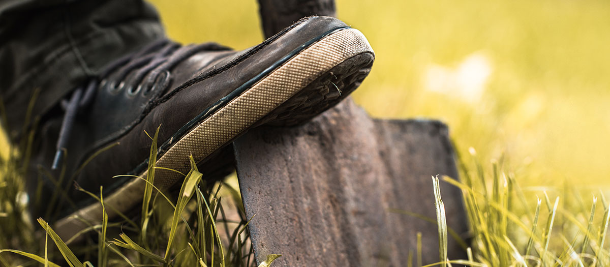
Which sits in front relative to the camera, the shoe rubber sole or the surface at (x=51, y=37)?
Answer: Should be the shoe rubber sole.
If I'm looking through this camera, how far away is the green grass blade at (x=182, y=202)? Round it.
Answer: It's 36 centimeters away.
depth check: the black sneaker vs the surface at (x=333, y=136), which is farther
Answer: That's the surface at (x=333, y=136).
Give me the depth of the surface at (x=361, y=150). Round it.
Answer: It's roughly 54 centimeters from the lens.
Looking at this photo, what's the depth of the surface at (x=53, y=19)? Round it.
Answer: The camera is 54 centimeters from the surface at (x=53, y=19).
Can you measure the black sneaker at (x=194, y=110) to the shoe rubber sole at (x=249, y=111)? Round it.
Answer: Roughly 5 centimeters in a straight line.
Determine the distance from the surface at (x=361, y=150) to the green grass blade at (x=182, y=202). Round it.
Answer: Estimated: 23 centimeters.
